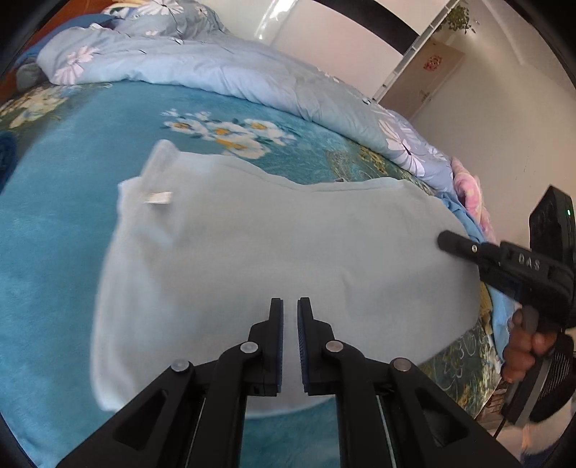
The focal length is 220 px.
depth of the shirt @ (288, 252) 19.0 centimeters, roughly.
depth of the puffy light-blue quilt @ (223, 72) 34.1 centimeters, roughly.
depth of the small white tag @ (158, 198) 15.3 centimeters, roughly.
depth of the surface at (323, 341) 8.2 centimeters, roughly.
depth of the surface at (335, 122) 45.1 centimeters, roughly.
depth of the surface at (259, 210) 20.5 centimeters, roughly.
